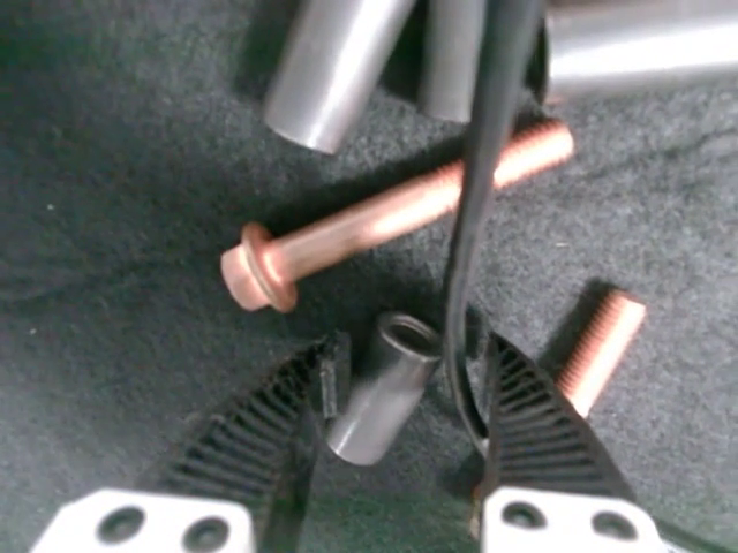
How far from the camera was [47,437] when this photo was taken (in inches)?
7.20

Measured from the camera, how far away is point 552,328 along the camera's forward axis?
5.51 inches

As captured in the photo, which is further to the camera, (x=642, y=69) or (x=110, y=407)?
(x=110, y=407)

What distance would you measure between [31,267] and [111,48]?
0.231 ft

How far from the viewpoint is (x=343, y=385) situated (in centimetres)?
12.4

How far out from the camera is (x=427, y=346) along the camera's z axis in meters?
0.127

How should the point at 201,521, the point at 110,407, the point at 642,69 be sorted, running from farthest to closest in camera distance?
the point at 110,407, the point at 642,69, the point at 201,521

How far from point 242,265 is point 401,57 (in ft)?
0.199

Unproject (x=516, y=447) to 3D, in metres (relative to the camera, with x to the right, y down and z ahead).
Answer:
(0.026, 0.030, 0.089)

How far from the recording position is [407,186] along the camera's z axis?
0.407 ft

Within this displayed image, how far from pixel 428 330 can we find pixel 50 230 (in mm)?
110

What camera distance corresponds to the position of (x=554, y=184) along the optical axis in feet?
0.409

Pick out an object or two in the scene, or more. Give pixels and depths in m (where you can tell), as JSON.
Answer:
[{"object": "black cable", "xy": [487, 173]}, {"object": "sleeve", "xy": [382, 402], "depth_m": 0.125}]

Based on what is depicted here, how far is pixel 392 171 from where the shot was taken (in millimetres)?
129

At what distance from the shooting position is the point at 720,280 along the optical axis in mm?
129

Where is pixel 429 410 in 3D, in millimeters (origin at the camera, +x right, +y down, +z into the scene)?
(20, 43, 158)

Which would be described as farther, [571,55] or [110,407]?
[110,407]

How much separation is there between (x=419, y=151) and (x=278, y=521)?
0.279ft
